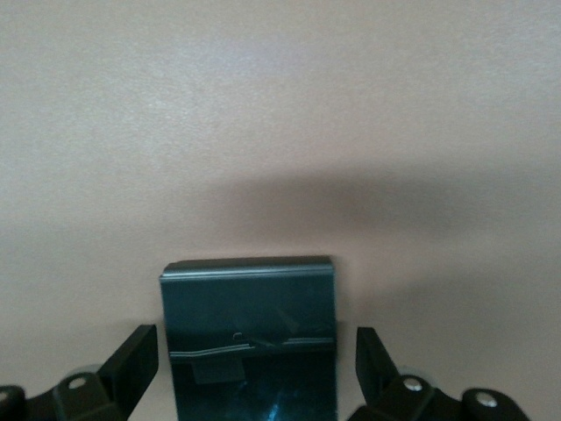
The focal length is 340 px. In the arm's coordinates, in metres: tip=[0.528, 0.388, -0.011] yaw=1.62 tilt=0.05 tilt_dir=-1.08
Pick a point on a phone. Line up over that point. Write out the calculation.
Phone: pixel (250, 338)
Where the gripper would land: (260, 335)
Gap right in the image ~ -0.002 m
Gap up in the image ~ 0.010 m
Image right, in the arm's axes = (cos(yaw), sin(yaw)) = (cos(1.62), sin(1.62)) = (-0.049, 0.999)
Image up, in the arm's axes = (-sin(yaw), cos(yaw)) = (-0.999, -0.049)
Move = gap right * image right + gap up * image up = -0.002 * (-0.049, 0.999) + 0.010 * (-0.999, -0.049) = (-0.010, -0.002) m
New position = tip + move = (0.528, 0.388) + (-0.010, -0.002) = (0.518, 0.386) m
Distance to move = sqrt((-0.010)**2 + (-0.002)**2) = 0.010 m
Lined up before moving (within 0.02 m)? 0.010 < 0.02, so yes
